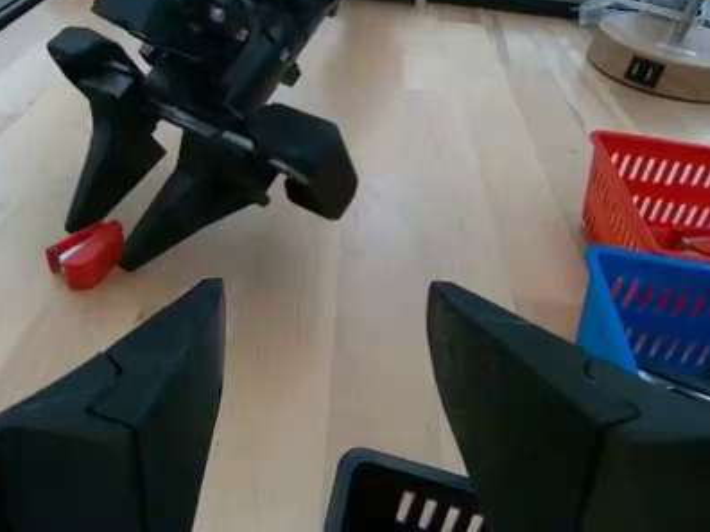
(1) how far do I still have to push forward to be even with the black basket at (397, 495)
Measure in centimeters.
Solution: 3.4 centimeters from the fingertips.
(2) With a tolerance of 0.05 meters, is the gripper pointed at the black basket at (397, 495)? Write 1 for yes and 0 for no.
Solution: 0
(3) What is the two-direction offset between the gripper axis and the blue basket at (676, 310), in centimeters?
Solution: Shift 16.9 centimeters to the right and 7.8 centimeters down.
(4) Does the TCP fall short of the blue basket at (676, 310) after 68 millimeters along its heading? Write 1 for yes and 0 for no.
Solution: 1
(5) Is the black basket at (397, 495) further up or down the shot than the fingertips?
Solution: In the shot, the black basket at (397, 495) appears further down.
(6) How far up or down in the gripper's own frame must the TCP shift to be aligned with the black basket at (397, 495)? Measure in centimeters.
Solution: You'd move 8.4 centimeters down.
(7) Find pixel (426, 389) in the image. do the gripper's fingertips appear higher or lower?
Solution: In the image, the gripper's fingertips appear higher than pixel (426, 389).
